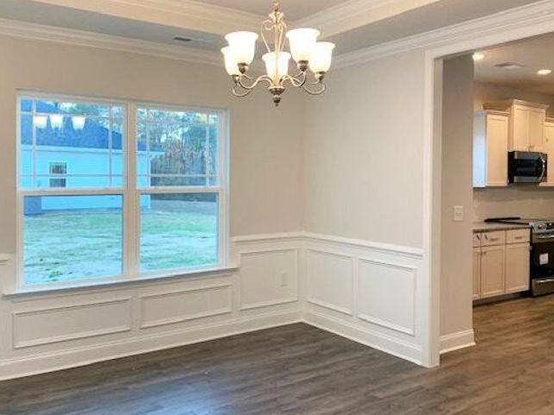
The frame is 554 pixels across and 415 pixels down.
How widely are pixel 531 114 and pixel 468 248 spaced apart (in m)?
3.34

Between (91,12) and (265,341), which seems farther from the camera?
(265,341)

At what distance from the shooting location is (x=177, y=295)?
14.8ft

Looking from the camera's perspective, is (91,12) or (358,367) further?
(358,367)

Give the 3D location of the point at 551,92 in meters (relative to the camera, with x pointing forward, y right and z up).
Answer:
(7.58, 3.95, 1.66)

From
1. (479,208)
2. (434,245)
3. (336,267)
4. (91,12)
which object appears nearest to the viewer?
(91,12)

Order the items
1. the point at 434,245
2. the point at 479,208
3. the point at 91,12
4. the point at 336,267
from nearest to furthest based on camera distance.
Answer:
the point at 91,12 < the point at 434,245 < the point at 336,267 < the point at 479,208

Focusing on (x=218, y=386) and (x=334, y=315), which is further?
(x=334, y=315)

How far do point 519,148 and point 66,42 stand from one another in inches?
223

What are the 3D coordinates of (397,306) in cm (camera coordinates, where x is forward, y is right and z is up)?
(437, 99, -82)

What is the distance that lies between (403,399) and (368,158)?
6.53ft

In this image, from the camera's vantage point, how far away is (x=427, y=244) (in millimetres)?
4087

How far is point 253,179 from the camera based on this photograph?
16.1ft

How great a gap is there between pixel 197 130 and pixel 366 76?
5.16 ft

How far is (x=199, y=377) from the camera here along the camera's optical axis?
3.82 metres

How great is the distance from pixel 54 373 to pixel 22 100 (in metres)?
2.05

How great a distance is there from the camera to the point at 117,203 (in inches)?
167

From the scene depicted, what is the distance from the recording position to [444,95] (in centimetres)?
434

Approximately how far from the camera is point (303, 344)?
181 inches

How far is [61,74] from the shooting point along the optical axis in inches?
151

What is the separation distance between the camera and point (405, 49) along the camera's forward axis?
4.16 meters

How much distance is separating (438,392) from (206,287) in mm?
2088

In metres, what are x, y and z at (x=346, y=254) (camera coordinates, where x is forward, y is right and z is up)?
(4.82, 0.63, -0.44)
